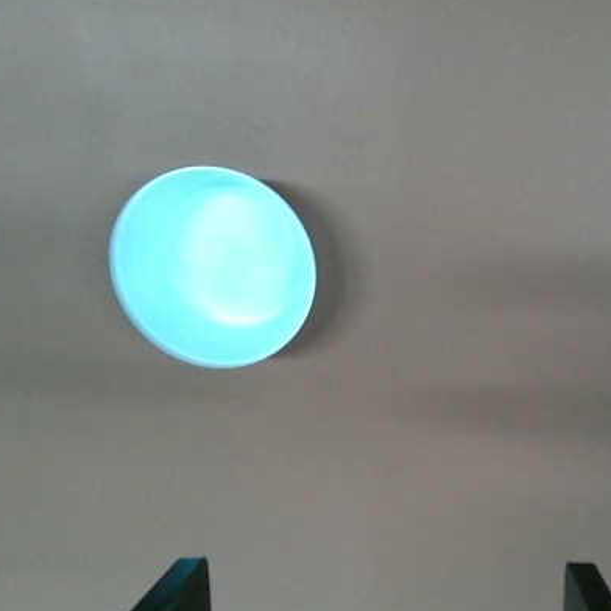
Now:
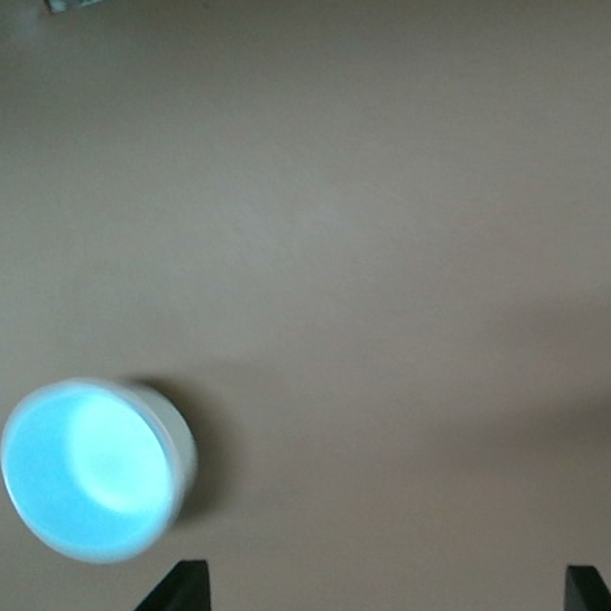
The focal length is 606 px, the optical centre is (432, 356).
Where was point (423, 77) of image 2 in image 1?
out of view
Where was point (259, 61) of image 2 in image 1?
out of view
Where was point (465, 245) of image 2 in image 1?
[31, 30]
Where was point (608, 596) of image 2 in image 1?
on the gripper
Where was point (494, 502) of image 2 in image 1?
[40, 333]
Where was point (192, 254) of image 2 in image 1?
out of view
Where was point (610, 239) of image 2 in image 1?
[197, 75]
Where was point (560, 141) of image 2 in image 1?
out of view
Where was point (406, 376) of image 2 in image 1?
out of view
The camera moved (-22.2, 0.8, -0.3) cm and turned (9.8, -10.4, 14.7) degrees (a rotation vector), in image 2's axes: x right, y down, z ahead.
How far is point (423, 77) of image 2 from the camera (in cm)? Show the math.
Same point in image 1: out of view, so can't triangulate
Estimated depth ≈ 40.2 cm
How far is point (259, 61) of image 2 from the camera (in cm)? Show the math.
Same point in image 1: out of view, so can't triangulate
Estimated depth ≈ 41.1 cm
